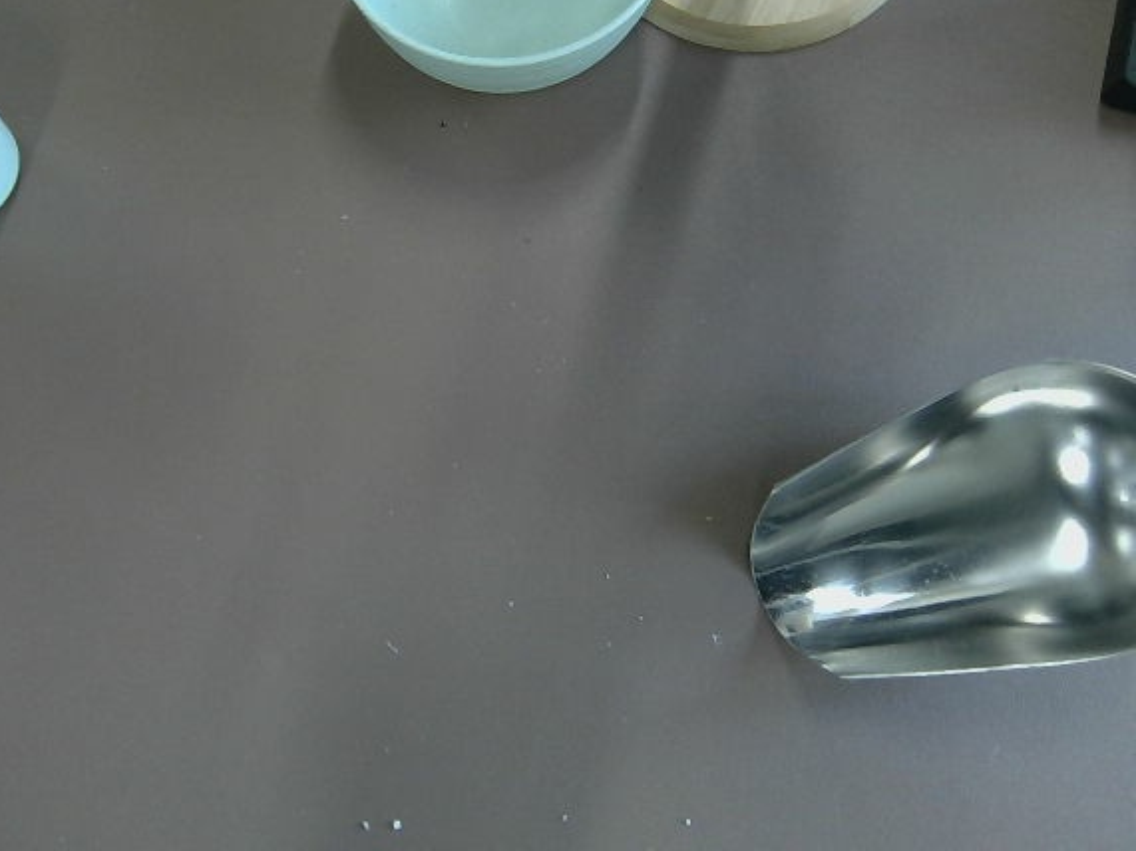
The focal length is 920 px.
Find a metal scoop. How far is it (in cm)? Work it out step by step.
Pixel: (957, 523)
Edges: (937, 401), (957, 673)
Size in pixels = sqrt((957 - 937)^2 + (673 - 401)^2) = 273 px
Real size ≈ 9.3 cm
Depth = focal length * real size / size in pixels = 920 * 9.3 / 273 = 31.3 cm
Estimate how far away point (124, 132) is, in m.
0.404
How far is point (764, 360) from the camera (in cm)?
36.0
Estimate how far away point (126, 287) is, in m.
0.386
